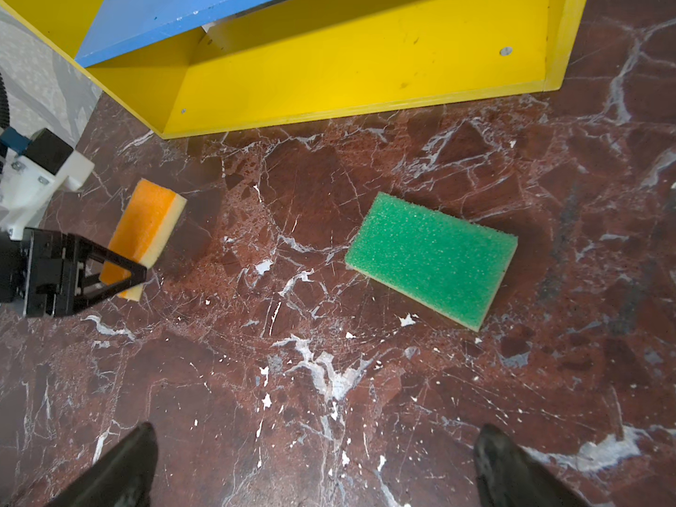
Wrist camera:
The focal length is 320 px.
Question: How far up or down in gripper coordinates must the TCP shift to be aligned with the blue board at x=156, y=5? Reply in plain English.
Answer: The gripper should go 159 mm up.

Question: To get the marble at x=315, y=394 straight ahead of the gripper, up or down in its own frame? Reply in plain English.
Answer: Shift down.

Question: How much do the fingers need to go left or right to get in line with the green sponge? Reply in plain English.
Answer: 92 mm right, approximately.

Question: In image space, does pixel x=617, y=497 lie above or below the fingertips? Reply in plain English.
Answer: Pixel x=617, y=497 appears below the fingertips in the picture.

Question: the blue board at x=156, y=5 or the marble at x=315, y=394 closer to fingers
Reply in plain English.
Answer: That would be the marble.

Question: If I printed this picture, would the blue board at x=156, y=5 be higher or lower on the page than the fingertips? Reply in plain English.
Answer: In the picture, the blue board at x=156, y=5 appears higher than the fingertips.

